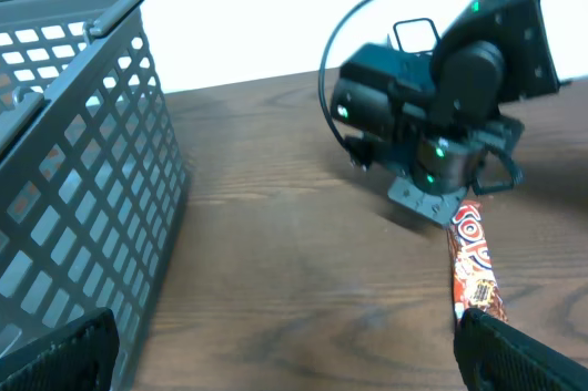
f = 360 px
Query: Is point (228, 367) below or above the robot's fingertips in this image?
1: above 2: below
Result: 2
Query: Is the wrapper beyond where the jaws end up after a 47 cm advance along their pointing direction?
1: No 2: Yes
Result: 1
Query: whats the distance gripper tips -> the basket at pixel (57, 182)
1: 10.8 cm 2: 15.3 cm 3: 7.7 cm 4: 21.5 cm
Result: 4
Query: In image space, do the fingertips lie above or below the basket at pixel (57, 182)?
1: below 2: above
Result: 1
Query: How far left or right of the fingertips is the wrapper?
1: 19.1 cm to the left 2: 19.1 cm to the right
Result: 2
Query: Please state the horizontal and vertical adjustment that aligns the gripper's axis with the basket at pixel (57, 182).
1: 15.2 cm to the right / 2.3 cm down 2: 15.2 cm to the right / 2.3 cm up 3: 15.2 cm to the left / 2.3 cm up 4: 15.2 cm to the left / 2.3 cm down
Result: 4
